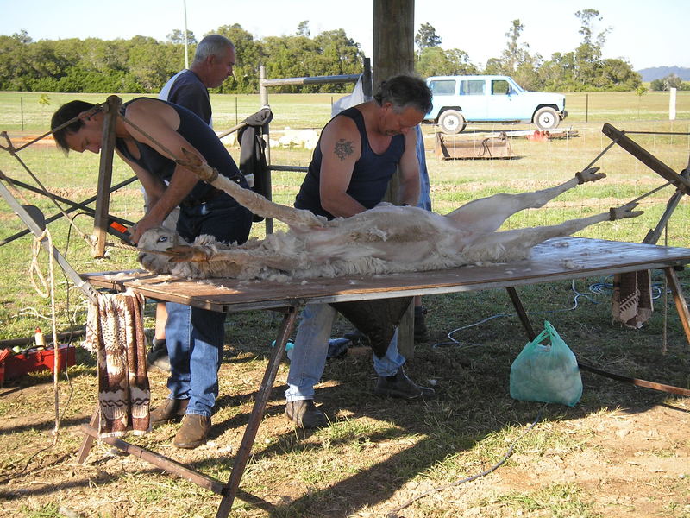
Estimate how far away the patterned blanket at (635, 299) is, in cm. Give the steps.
Edge pixels: (632, 271), (632, 328)
Real span: about 32.2 cm
Apparent span = 328 - 271 = 57 px
Focal length: about 690 px
Depth = focal length * real span / apparent span = 690 * 32.2 / 57 = 389.8 cm
